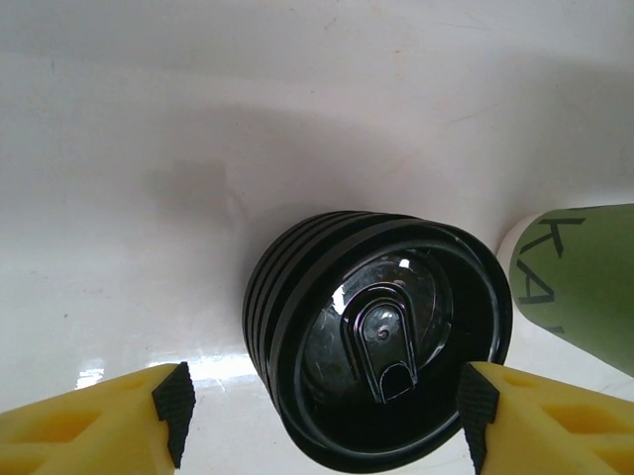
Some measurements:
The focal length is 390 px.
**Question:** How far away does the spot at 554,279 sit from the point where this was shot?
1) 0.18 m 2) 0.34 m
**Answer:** 1

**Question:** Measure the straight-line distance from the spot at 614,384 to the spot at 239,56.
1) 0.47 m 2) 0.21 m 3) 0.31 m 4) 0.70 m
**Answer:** 3

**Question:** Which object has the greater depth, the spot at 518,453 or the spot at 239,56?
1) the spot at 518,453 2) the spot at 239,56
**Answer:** 2

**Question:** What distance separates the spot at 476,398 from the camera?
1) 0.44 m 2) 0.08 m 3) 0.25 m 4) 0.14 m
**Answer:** 2

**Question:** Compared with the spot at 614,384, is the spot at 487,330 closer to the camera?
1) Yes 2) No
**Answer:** 1

